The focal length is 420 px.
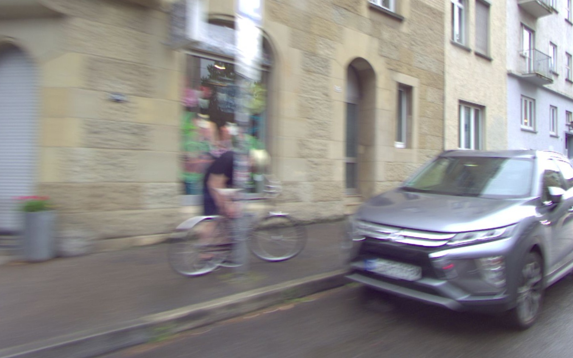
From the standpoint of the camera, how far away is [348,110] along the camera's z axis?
33.8 feet

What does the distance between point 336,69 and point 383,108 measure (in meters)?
1.83

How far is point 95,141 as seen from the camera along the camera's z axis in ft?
18.9

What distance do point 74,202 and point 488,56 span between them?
13.4 meters

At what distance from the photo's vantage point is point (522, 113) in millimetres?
15973

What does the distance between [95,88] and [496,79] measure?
13218 millimetres

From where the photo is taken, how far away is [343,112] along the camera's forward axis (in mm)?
10337

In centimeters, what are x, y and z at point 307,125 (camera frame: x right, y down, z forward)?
(42, -104, 846)

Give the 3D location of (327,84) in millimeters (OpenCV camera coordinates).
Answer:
(868, -1916, 8787)

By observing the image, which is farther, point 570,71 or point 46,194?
point 570,71

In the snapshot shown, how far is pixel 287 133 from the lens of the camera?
8.11 m

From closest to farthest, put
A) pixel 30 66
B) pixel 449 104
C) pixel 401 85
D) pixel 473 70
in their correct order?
pixel 30 66 < pixel 401 85 < pixel 449 104 < pixel 473 70

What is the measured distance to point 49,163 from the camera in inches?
220

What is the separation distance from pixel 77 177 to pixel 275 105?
3783 millimetres

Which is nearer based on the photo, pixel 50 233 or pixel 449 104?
pixel 50 233

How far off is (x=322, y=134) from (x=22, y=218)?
18.2 feet

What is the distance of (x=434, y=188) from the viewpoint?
482cm

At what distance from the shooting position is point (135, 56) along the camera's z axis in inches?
240

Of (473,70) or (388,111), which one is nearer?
(388,111)

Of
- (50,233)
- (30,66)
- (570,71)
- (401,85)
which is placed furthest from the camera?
(570,71)

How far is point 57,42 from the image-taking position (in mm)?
5511

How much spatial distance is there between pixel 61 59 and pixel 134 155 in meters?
1.56

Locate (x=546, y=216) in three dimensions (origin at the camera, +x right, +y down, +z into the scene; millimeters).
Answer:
(2452, 338, 4027)
